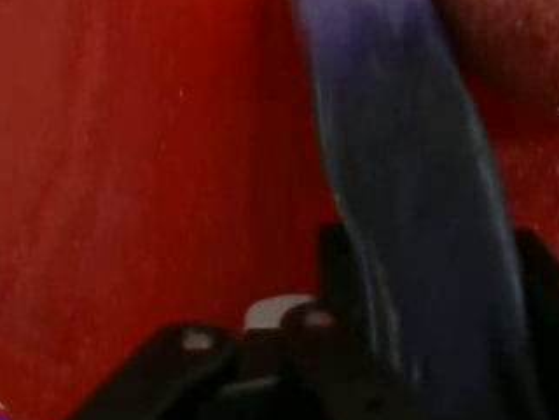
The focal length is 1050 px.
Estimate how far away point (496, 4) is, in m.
0.217
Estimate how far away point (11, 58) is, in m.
0.261
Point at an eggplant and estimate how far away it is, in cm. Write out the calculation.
Location: (435, 300)
Edge pixels: (330, 188), (489, 147)
Size in pixels = √((489 - 330)² + (188 - 147)²) = 164 px
Physical size ≈ 2.8 cm
Distance = focal length × physical size / size in pixels = 1050 × 2.8 / 164 = 17.9 cm
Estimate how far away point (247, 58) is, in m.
0.260
